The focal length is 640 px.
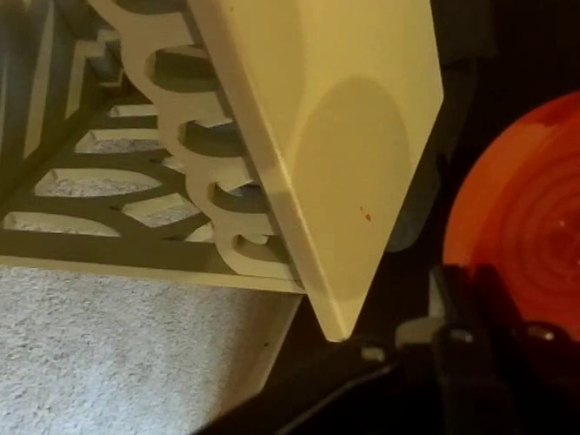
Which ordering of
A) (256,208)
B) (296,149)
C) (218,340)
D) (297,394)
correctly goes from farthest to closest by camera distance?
(218,340), (256,208), (296,149), (297,394)

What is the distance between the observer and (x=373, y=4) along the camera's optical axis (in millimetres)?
381

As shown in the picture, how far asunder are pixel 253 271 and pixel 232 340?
203.9cm

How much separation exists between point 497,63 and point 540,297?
7.270 feet

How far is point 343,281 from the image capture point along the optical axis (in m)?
0.360

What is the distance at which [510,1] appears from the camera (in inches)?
87.08

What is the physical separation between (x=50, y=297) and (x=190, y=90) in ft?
4.846

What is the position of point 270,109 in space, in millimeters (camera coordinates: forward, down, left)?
(280, -47, 8)

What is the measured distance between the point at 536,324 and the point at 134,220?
0.388m

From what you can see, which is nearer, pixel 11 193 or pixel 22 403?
pixel 11 193

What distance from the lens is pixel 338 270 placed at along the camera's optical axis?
0.351 metres

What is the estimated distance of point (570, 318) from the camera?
210mm

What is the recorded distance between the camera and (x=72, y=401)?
5.678ft

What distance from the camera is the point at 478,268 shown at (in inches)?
6.23

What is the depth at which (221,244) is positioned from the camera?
386 mm

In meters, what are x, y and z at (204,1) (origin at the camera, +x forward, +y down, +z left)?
(0.247, -0.081, 0.031)

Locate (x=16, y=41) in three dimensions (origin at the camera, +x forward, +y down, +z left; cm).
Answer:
(55.6, -14.5, 22.4)

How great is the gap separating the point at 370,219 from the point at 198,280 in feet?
0.379

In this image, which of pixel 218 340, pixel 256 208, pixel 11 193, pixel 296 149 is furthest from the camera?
pixel 218 340

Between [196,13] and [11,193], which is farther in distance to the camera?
[11,193]

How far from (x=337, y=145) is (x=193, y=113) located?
79 millimetres

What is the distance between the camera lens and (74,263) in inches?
18.14
